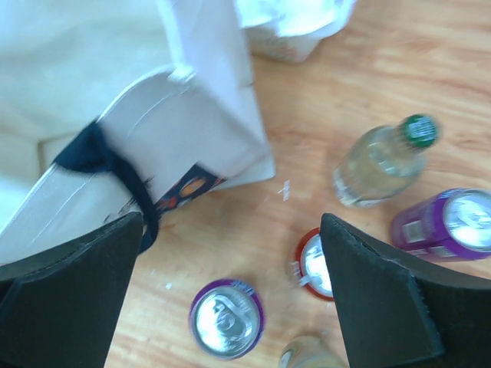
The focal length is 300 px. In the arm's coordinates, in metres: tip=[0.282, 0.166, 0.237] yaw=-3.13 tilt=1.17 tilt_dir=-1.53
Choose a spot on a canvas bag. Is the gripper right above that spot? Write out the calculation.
Canvas bag: pixel (182, 120)
Where the gripper would land: (248, 253)
Offset right in the picture ≈ -0.035 m
Offset up in the picture ≈ 0.070 m
Picture right, in the arm's axes = (cos(yaw), sin(yaw)) = (cos(-3.13), sin(-3.13)) = (-1.000, -0.012)
Picture up, in the arm's axes = (-sin(yaw), cos(yaw)) = (0.012, -1.000)
Move = offset right × picture right + offset up × picture up = -0.035 × (-1.000, -0.012) + 0.070 × (0.012, -1.000) = (0.036, -0.070) m
Goal = tip + move = (0.282, 0.166) + (0.036, -0.070) = (0.318, 0.096) m
Length of the move = √(0.036² + (-0.070)²) = 0.079 m
Lined up (within 0.02 m)? 0.079 ≥ 0.02, so no
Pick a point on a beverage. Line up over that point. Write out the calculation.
Beverage: pixel (384, 162)
Where the gripper would land: (248, 253)
Offset right in the picture ≈ 0.122 m
Offset up in the picture ≈ 0.068 m
Picture right, in the arm's axes = (cos(yaw), sin(yaw)) = (cos(-3.13), sin(-3.13)) = (-1.000, -0.012)
Picture up, in the arm's axes = (-sin(yaw), cos(yaw)) = (0.012, -1.000)
Move = offset right × picture right + offset up × picture up = 0.122 × (-1.000, -0.012) + 0.068 × (0.012, -1.000) = (-0.121, -0.069) m
Goal = tip + move = (0.282, 0.166) + (-0.121, -0.069) = (0.161, 0.097) m
Length of the move = √((-0.121)² + (-0.069)²) = 0.139 m
Lined up to begin with (within 0.02 m)? 0.139 ≥ 0.02, so no
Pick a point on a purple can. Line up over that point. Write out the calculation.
Purple can: pixel (447, 228)
Where the gripper would land: (248, 253)
Offset right in the picture ≈ 0.174 m
Offset up in the picture ≈ 0.013 m
Picture right, in the arm's axes = (cos(yaw), sin(yaw)) = (cos(-3.13), sin(-3.13)) = (-1.000, -0.012)
Picture up, in the arm's axes = (-sin(yaw), cos(yaw)) = (0.012, -1.000)
Move = offset right × picture right + offset up × picture up = 0.174 × (-1.000, -0.012) + 0.013 × (0.012, -1.000) = (-0.174, -0.015) m
Goal = tip + move = (0.282, 0.166) + (-0.174, -0.015) = (0.108, 0.151) m
Length of the move = √((-0.174)² + (-0.015)²) = 0.175 m
Lined up to begin with (within 0.02 m)? 0.175 ≥ 0.02, so no
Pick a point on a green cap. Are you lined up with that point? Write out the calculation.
Green cap: pixel (420, 128)
Where the gripper would land: (248, 253)
Offset right in the picture ≈ 0.132 m
Offset up in the picture ≈ 0.076 m
Picture right, in the arm's axes = (cos(yaw), sin(yaw)) = (cos(-3.13), sin(-3.13)) = (-1.000, -0.012)
Picture up, in the arm's axes = (-sin(yaw), cos(yaw)) = (0.012, -1.000)
Move = offset right × picture right + offset up × picture up = 0.132 × (-1.000, -0.012) + 0.076 × (0.012, -1.000) = (-0.131, -0.078) m
Goal = tip + move = (0.282, 0.166) + (-0.131, -0.078) = (0.151, 0.088) m
Length of the move = √((-0.131)² + (-0.078)²) = 0.152 m
Lined up (within 0.02 m)? 0.152 ≥ 0.02, so no
